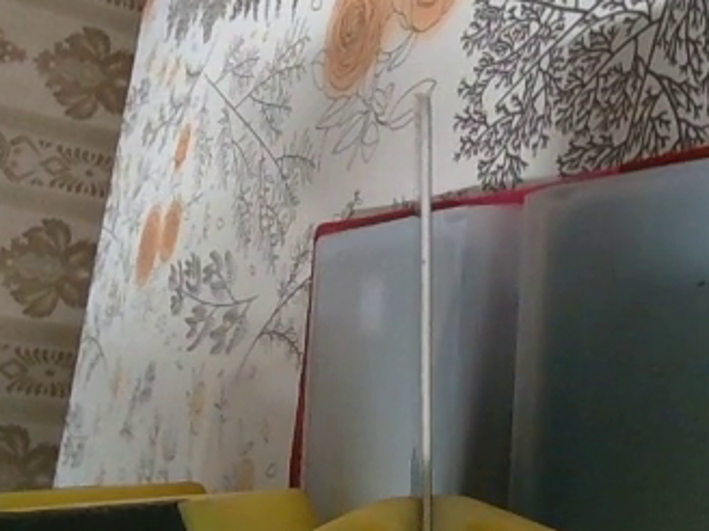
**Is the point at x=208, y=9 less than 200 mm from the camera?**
No

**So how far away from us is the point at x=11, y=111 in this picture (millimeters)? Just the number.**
591

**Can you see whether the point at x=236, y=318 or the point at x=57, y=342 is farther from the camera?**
point at x=57, y=342

